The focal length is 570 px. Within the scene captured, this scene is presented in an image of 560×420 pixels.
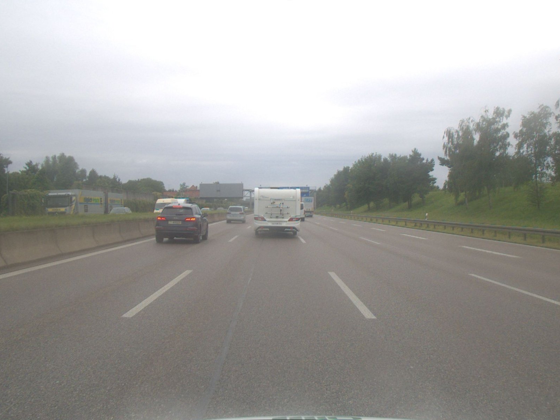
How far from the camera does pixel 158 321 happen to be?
773 cm

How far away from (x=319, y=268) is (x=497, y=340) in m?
8.03

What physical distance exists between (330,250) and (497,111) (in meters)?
50.2

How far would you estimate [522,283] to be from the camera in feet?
40.6

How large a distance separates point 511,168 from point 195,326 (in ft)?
166

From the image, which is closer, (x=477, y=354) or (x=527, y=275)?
(x=477, y=354)

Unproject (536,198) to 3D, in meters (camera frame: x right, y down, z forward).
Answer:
(24.36, -1.03, 53.35)

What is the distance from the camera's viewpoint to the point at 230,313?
8.37m

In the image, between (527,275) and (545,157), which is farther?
(545,157)

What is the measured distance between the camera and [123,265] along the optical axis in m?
15.0

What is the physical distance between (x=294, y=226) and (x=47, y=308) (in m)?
20.4

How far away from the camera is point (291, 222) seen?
93.3ft

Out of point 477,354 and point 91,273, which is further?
point 91,273

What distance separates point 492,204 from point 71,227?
56586 millimetres

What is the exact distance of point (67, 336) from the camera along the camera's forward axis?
6.69 m

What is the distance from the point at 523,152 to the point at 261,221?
35.8 meters

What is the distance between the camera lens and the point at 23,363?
18.1 ft

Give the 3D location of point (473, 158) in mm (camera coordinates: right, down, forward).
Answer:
(22807, -5821, 66255)

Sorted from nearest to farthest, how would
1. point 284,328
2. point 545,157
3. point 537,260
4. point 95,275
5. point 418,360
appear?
1. point 418,360
2. point 284,328
3. point 95,275
4. point 537,260
5. point 545,157

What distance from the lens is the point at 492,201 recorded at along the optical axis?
65644 millimetres

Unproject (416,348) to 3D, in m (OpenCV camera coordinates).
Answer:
(1.54, 1.49, 6.37)

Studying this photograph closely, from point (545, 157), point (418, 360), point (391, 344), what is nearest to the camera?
point (418, 360)

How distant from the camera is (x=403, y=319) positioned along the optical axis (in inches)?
319
